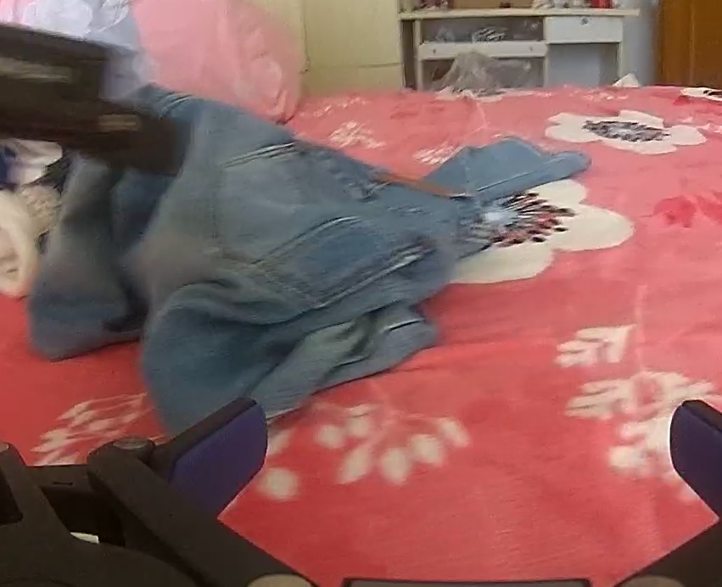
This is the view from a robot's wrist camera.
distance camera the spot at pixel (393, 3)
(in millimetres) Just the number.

2100

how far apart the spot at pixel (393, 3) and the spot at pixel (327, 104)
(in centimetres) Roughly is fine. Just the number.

108

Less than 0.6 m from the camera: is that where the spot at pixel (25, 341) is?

Yep

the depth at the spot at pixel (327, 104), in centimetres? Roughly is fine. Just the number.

125

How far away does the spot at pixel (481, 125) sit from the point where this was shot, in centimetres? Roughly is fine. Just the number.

90

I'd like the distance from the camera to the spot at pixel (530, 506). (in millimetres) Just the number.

222

